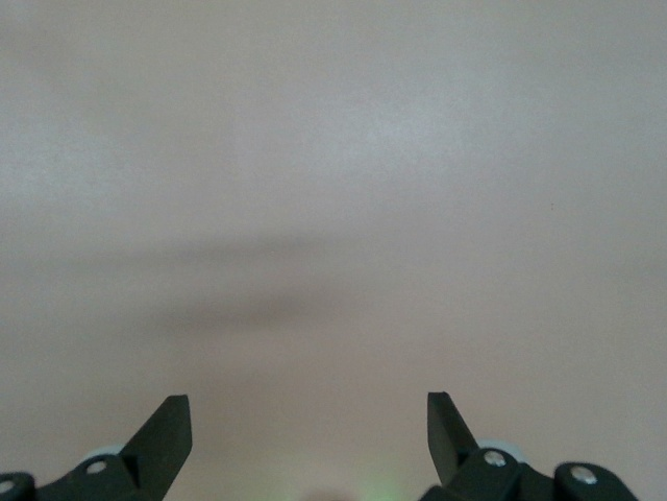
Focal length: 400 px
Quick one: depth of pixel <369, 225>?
609 millimeters

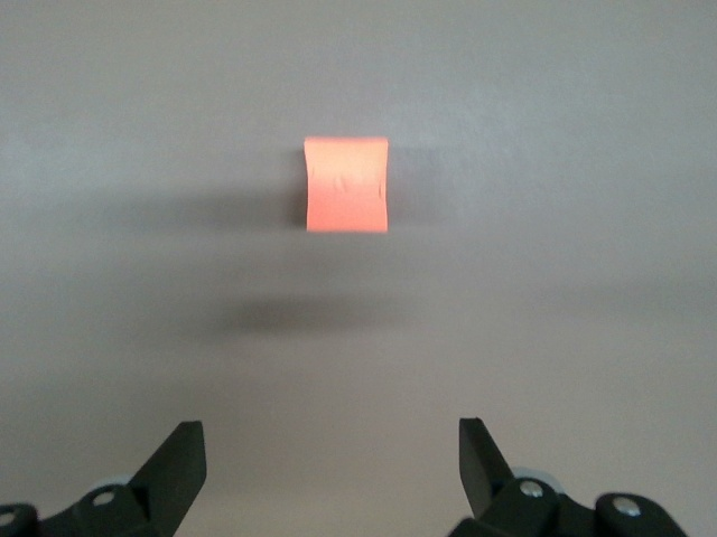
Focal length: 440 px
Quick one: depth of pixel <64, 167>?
359 millimeters

